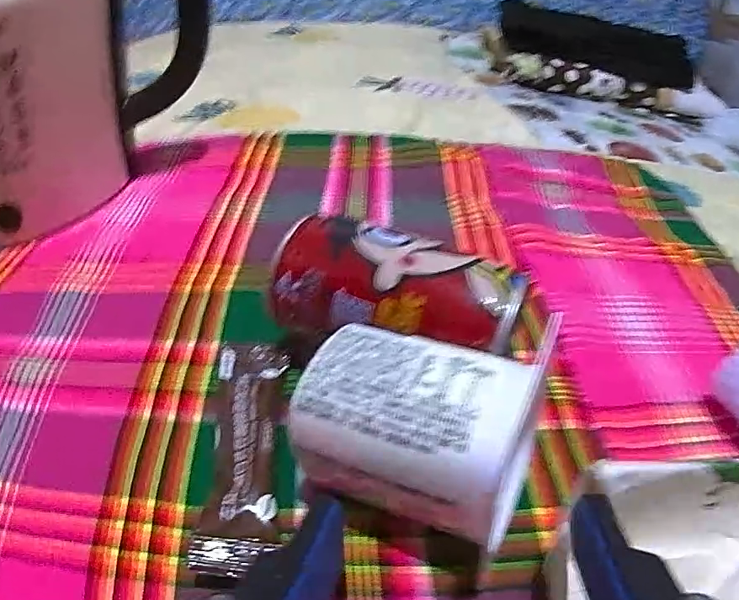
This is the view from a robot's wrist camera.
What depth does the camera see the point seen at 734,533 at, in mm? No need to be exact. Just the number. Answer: 104
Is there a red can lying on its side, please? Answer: Yes, there is.
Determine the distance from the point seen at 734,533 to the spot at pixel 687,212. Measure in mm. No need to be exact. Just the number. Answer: 295
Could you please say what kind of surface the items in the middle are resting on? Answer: A colourful plaid cloth
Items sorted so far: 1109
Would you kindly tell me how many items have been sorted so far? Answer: 1109 items
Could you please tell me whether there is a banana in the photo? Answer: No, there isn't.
